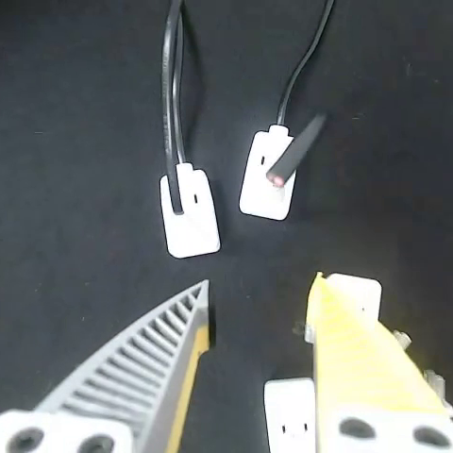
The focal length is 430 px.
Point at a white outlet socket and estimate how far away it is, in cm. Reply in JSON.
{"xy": [192, 212], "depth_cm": 24.2}
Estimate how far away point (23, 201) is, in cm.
27.0
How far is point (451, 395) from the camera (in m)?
0.26
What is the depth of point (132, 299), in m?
0.26
